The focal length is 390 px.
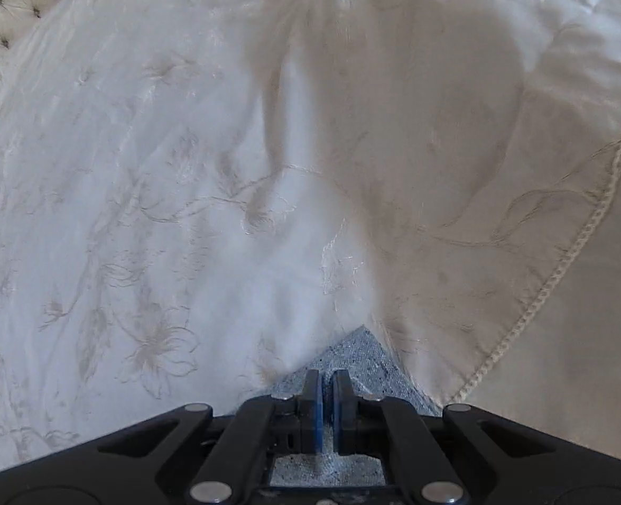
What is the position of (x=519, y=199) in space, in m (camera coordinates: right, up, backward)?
(0.117, 0.032, -0.198)

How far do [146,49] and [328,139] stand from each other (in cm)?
43.3

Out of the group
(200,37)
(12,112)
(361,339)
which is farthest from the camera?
(12,112)

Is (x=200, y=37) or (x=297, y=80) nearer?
(x=297, y=80)

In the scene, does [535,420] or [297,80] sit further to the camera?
[297,80]

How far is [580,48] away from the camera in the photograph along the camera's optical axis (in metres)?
0.153

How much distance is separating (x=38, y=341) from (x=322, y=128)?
1.108 feet

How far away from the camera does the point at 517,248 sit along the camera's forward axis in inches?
7.82

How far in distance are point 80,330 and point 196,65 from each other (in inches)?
12.69

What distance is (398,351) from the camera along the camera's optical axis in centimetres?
22.7

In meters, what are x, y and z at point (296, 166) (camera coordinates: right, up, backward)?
(-0.011, 0.066, -0.300)

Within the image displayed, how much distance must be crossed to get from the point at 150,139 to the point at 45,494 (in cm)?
40.2

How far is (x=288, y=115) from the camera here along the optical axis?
12.51 inches

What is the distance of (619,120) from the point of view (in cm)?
13.9

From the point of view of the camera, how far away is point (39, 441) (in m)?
0.270

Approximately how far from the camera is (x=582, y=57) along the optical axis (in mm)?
152

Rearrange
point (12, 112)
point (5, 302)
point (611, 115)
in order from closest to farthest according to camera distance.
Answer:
1. point (611, 115)
2. point (5, 302)
3. point (12, 112)

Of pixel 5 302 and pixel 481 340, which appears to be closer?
pixel 481 340

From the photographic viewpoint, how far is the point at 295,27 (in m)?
0.326

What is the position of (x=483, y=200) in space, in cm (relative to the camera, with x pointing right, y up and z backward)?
(10.3, 3.3, -22.0)

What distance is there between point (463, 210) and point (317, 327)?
0.118m

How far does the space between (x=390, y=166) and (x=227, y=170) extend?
0.140 meters

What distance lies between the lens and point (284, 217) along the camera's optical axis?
11.30 inches
